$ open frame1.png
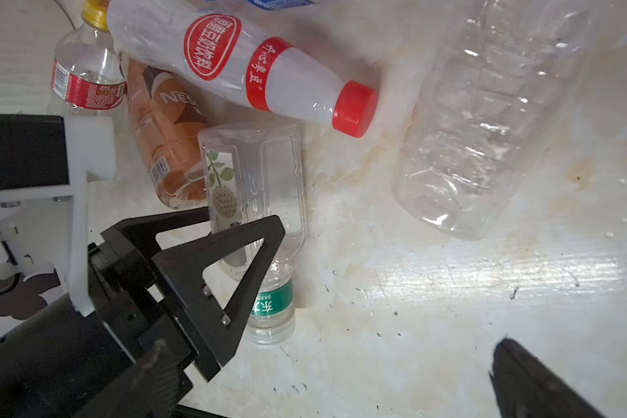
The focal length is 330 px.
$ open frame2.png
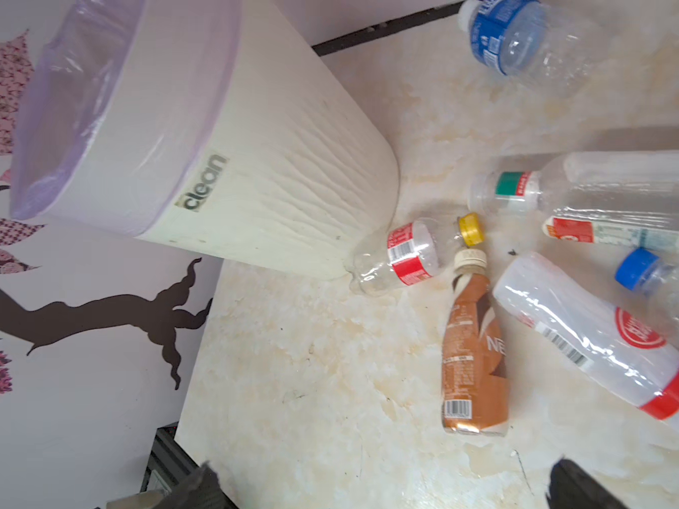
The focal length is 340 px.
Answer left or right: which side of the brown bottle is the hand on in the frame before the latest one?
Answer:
right
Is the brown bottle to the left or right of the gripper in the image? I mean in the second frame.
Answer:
right
